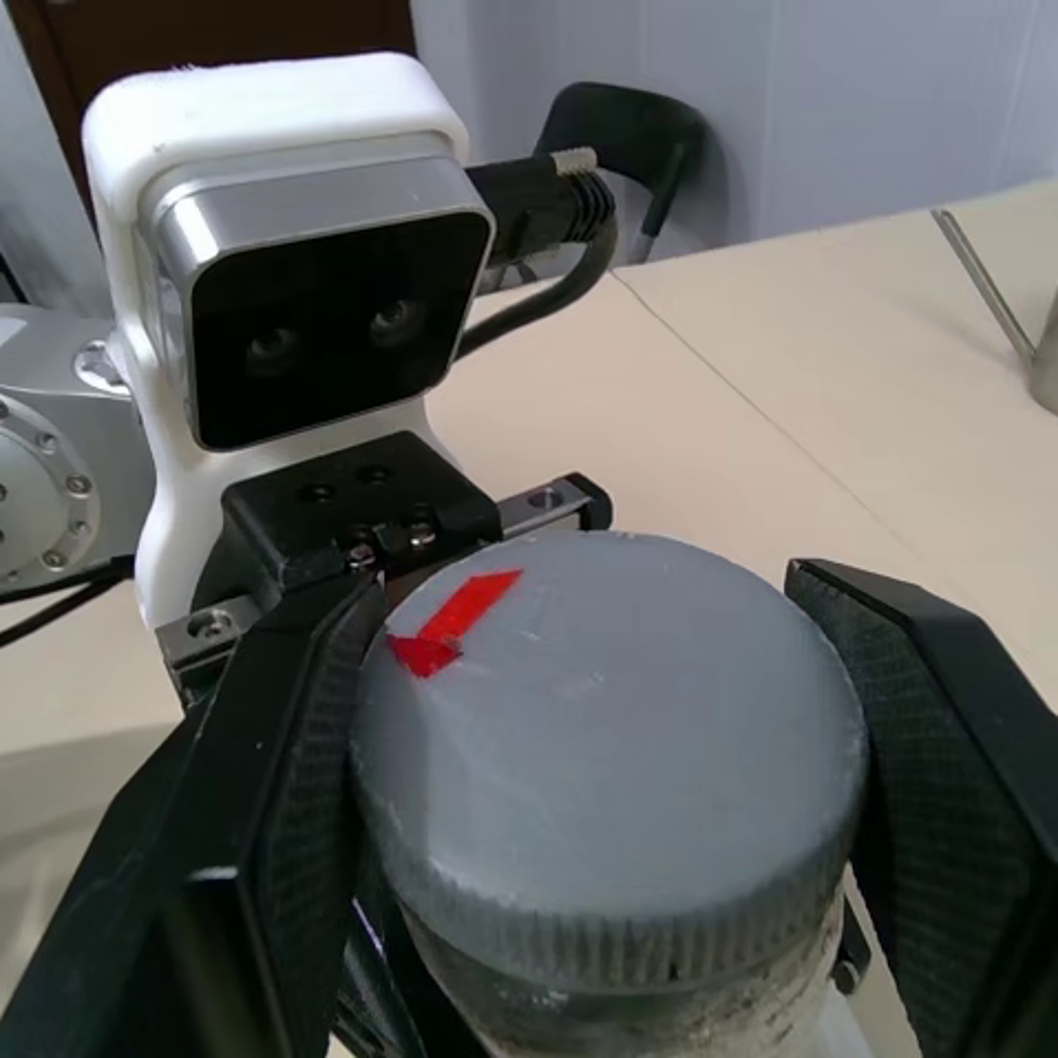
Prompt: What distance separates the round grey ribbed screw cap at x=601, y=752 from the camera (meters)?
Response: 0.073

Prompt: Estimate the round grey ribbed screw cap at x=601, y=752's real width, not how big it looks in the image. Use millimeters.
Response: 44

